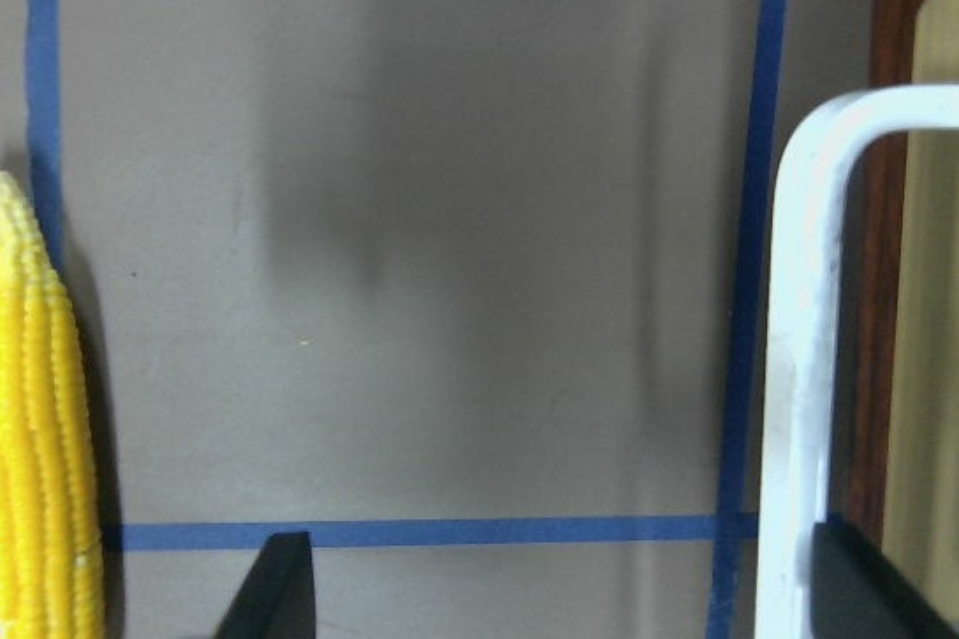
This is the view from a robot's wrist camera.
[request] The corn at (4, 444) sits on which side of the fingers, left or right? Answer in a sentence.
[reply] The corn at (4, 444) is positioned to the gripper's left.
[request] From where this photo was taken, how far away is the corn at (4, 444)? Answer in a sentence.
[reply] The corn at (4, 444) is at a depth of 22.7 cm.
